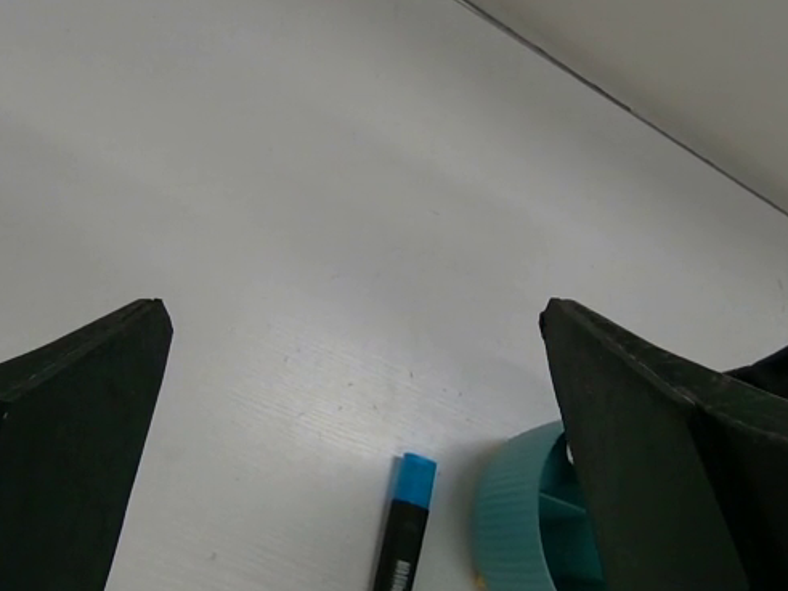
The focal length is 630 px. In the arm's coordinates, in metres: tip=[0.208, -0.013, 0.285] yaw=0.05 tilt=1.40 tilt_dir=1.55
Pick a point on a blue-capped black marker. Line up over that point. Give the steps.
Blue-capped black marker: pixel (413, 492)
Going straight down, the gripper lands at: (183, 474)
Offset right in the picture ≈ 0.148 m
Offset up in the picture ≈ -0.004 m
Picture right, in the arm's axes = (cos(yaw), sin(yaw)) = (cos(0.05), sin(0.05)) = (0.999, 0.050)
Picture up, in the arm's axes = (-sin(yaw), cos(yaw)) = (-0.050, 0.999)
Move = offset right × picture right + offset up × picture up = 0.148 × (0.999, 0.050) + (-0.004) × (-0.050, 0.999) = (0.148, 0.003) m
New position = tip + move = (0.208, -0.013) + (0.148, 0.003) = (0.356, -0.010) m
Distance to move = √(0.148² + 0.003²) = 0.148 m
Lined up before the move (within 0.02 m)? 0.148 ≥ 0.02, so no
